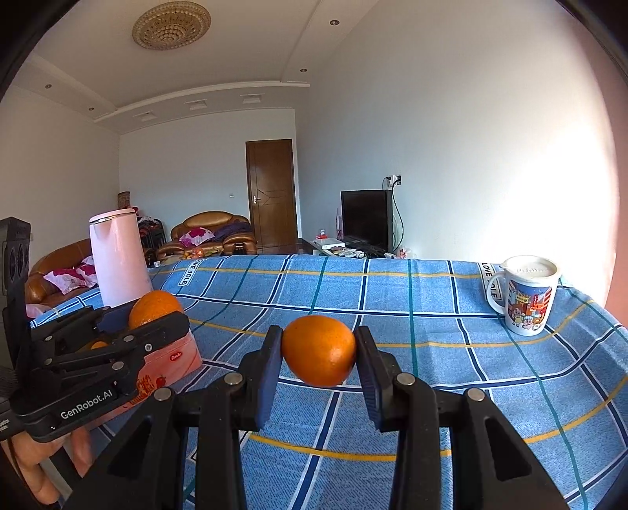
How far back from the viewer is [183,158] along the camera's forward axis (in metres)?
3.501

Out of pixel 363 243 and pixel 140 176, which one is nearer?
pixel 363 243

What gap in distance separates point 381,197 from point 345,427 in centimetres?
158.0

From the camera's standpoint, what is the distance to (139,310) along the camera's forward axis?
0.134 m

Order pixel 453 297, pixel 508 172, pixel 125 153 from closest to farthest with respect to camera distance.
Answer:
pixel 453 297 → pixel 508 172 → pixel 125 153

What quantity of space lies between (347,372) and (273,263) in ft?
1.271

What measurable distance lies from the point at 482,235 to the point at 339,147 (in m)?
1.955

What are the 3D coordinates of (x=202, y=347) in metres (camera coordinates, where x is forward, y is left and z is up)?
(0.290, 0.155, -0.105)

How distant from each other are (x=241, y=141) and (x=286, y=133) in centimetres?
84.9

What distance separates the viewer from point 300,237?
15.267 feet

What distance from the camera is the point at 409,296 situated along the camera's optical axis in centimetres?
36.7

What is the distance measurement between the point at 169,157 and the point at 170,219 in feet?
3.796

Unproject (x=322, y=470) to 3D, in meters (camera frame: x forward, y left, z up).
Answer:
(0.132, -0.004, -0.148)

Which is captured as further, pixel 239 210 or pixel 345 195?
pixel 239 210

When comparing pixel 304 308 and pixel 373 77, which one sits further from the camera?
pixel 373 77

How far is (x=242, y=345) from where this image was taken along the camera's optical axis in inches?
11.71

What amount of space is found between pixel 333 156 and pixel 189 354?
282.9 cm

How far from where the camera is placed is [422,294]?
1.190ft

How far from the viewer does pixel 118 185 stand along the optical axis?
3.144 meters

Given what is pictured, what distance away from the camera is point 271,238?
4.491 metres

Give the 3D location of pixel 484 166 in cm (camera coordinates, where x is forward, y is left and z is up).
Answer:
(88.9, -81.8, 51.0)

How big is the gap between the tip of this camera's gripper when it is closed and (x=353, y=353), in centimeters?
3.0

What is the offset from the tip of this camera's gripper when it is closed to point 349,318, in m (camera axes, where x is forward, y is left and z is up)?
(0.223, -0.048, -0.035)

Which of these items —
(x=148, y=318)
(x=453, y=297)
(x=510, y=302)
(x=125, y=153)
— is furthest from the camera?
(x=125, y=153)

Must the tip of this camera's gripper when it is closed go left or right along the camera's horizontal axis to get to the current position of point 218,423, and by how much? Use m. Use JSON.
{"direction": "left", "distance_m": 0.029}

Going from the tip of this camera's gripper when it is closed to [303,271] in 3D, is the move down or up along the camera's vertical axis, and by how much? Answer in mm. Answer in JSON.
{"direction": "up", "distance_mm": 34}

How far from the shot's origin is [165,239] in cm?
369.9
